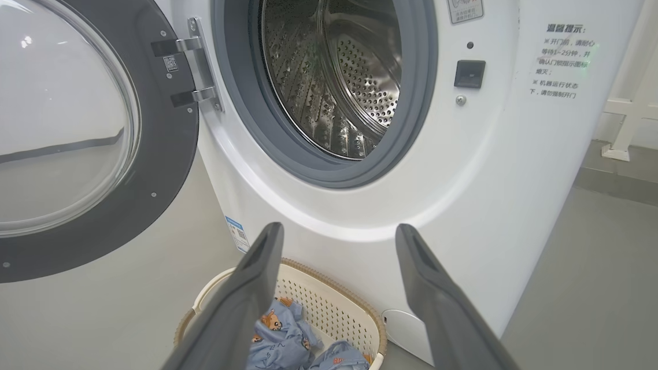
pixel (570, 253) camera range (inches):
25.0
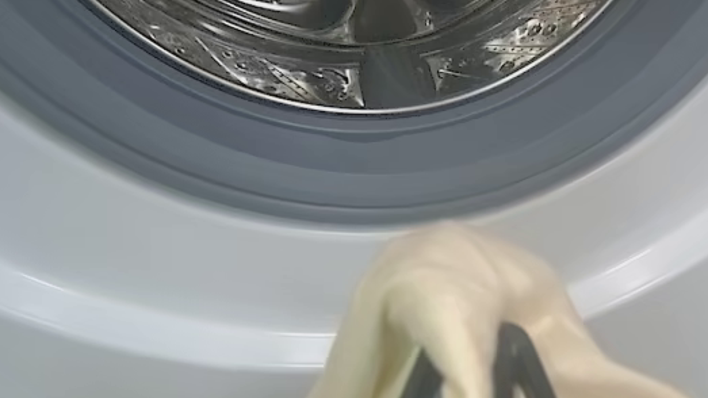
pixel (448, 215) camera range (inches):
11.9
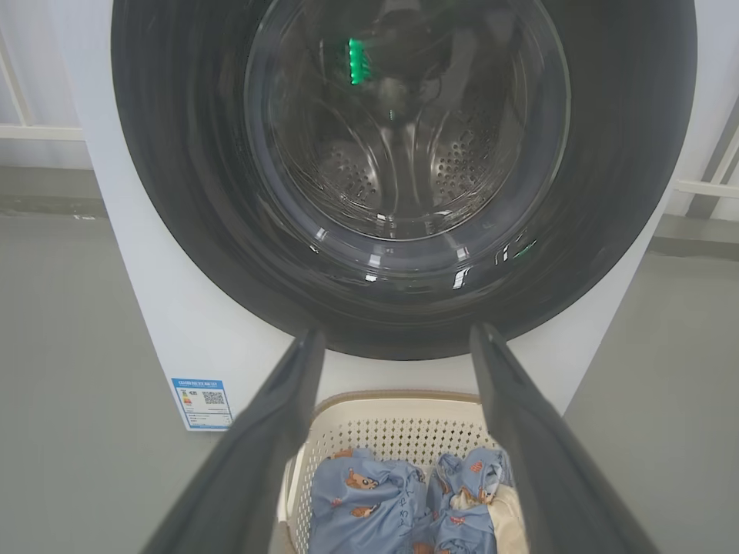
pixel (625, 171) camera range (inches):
12.6
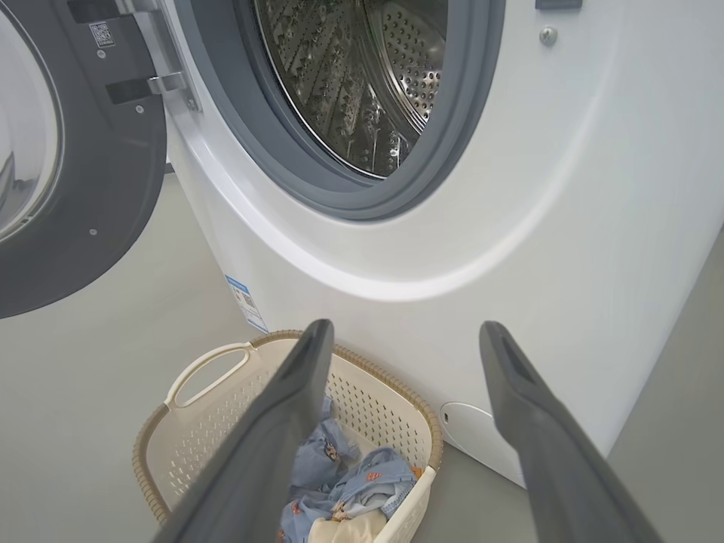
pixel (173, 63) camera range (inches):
16.5
